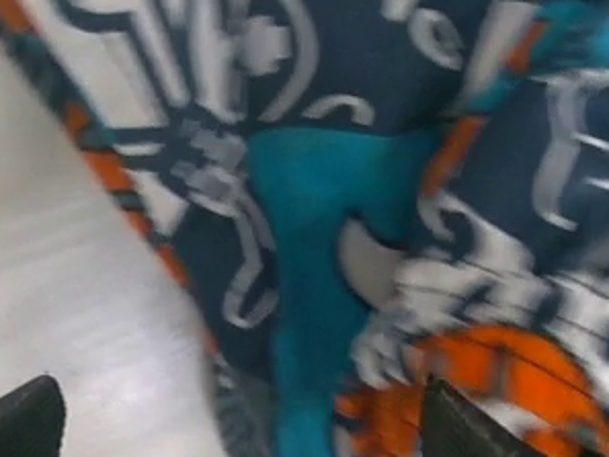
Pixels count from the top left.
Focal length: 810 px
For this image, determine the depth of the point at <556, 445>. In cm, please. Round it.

Around 15 centimetres

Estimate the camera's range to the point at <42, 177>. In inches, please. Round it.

Around 7 inches

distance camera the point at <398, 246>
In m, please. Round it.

Around 0.21 metres

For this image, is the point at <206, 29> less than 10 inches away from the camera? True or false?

True

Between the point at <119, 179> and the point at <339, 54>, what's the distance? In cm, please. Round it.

Around 6 centimetres

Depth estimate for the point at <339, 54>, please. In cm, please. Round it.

Around 19 centimetres

